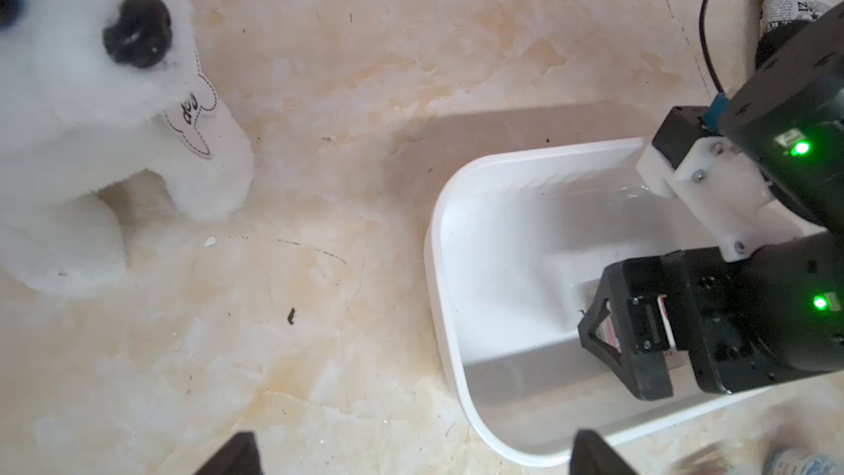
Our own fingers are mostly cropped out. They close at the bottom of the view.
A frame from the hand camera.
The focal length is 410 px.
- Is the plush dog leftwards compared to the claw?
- yes
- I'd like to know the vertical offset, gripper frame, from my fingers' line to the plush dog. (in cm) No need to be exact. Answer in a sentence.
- Viewed through the wrist-mounted camera, the plush dog is displaced vertically from the gripper's boresight by 7 cm up.
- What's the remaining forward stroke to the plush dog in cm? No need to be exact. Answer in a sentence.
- Along where the gripper points, the separation between its tips and the plush dog is 5 cm.
